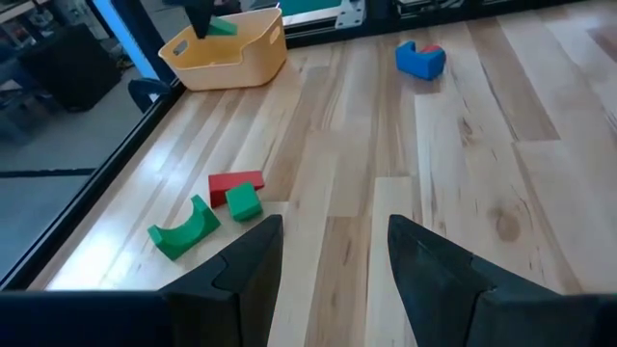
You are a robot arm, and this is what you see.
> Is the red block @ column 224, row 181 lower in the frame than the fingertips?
No.
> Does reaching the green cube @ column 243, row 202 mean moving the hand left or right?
Left.
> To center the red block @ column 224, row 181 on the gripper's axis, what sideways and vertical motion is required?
Left: 10.7 cm, then down: 6.9 cm.
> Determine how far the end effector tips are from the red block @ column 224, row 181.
26.2 cm.
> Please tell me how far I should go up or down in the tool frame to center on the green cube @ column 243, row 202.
Down: 7.7 cm.
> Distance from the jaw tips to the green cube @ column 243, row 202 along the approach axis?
18.9 cm.
